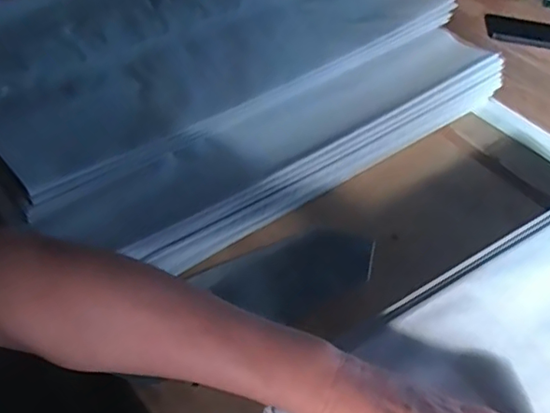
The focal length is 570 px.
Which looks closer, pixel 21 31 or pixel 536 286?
pixel 536 286

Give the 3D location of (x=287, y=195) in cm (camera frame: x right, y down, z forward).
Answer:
(1.4, -1.2, 66.5)

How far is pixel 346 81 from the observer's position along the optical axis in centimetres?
76.4

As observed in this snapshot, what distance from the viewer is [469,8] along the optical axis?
43.15 inches

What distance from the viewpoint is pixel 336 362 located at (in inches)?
14.25

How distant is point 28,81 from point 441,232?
519 millimetres

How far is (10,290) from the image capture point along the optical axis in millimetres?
325

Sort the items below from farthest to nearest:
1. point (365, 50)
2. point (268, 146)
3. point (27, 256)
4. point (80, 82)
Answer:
point (365, 50) → point (268, 146) → point (80, 82) → point (27, 256)

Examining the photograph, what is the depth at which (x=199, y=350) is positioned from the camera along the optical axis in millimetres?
350

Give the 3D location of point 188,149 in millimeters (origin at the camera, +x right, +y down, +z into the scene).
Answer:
(-100, -66, 650)

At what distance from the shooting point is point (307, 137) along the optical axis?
0.733 metres

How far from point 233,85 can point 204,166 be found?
107 millimetres

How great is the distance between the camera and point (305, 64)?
76.0 centimetres

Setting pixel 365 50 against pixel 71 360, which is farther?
pixel 365 50

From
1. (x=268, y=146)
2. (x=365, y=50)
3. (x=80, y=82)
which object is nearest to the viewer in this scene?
(x=80, y=82)

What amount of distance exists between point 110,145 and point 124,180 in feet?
0.134

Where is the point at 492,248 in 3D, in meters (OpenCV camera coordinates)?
(0.191, 0.037, 0.502)

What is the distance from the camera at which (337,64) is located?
2.536 ft

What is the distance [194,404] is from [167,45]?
0.433 metres

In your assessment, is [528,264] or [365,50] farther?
[365,50]

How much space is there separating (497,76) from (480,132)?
86 millimetres

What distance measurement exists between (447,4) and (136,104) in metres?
0.518

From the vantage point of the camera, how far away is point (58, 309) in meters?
0.335
